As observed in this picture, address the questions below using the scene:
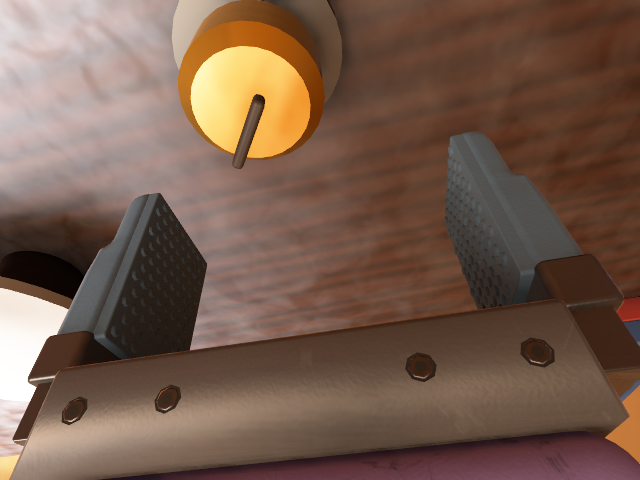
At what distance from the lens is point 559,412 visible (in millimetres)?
53

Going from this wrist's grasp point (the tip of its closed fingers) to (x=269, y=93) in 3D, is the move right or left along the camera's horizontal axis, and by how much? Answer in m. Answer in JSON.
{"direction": "left", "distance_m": 0.020}

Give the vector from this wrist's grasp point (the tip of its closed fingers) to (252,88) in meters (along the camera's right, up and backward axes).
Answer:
(-0.027, 0.056, -0.037)

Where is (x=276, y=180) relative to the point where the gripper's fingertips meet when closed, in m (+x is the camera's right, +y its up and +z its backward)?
(-0.030, 0.035, -0.161)

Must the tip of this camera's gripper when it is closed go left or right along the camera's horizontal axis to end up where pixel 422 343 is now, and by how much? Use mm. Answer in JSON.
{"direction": "right", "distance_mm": 20}

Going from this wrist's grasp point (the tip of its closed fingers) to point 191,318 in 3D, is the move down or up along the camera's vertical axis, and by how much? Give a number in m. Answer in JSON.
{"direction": "down", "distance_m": 0.037}

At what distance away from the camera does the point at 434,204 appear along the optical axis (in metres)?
0.318

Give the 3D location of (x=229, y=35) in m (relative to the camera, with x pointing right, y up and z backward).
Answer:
(-0.037, 0.084, -0.155)

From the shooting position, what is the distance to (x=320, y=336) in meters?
0.068

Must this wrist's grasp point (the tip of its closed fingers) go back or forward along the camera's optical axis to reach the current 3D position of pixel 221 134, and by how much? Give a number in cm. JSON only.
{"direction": "forward", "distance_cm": 5.2}

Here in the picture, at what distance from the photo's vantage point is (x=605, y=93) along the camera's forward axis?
253 mm

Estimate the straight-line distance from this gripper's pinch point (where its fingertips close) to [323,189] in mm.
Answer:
172

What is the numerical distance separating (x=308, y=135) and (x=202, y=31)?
0.065 meters

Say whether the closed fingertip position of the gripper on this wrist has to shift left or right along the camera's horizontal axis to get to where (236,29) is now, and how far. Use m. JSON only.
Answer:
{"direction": "left", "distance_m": 0.031}

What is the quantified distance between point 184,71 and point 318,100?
0.060 meters

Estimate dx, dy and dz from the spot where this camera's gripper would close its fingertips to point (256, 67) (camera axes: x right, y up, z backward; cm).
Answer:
(-2.4, 6.2, -3.0)

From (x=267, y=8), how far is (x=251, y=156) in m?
0.067

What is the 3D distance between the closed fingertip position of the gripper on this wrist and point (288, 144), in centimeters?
7.0

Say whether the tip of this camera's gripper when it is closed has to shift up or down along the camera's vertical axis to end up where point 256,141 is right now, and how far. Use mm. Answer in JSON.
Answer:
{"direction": "up", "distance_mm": 38}

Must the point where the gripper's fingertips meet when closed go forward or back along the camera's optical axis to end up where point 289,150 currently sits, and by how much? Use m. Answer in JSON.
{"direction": "forward", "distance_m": 0.065}
